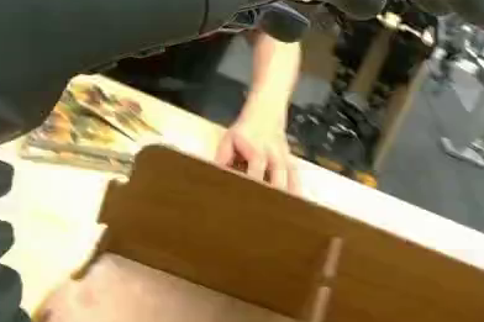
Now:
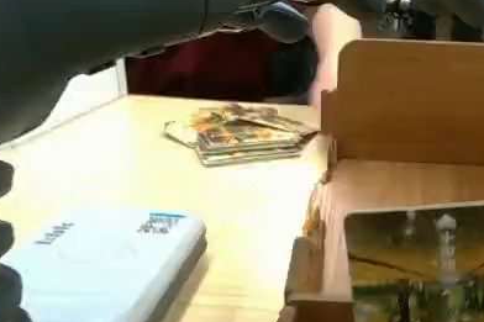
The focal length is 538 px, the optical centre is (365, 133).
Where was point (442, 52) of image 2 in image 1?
[244, 191]
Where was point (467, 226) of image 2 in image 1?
out of view
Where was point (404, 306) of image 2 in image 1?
out of view
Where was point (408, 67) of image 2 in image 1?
[204, 193]
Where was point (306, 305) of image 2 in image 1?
out of view
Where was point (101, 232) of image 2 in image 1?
out of view
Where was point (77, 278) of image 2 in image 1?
out of view
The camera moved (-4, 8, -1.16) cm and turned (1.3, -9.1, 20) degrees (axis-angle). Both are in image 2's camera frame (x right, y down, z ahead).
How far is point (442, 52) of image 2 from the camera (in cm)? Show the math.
In image 1: (244, 191)
Lens distortion: small
With the camera's turn undone = (244, 191) rotated by (-1.3, 9.1, -20) degrees = (358, 225)
Disparity in y = 225 - 52 = 173 px
Pixels from centre = 225 - 133 = 92 px
Depth = (focal length * move down - pixels from centre * move ahead) / disparity = (538 * 8 - 92 * (-1.16)) / 173 = (4304 - (-106.72)) / 173 = 4410.72 / 173 = 25.5 cm
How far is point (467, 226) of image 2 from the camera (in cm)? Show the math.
In image 1: out of view, so can't triangulate
Depth by eye ≈ 14.0 cm
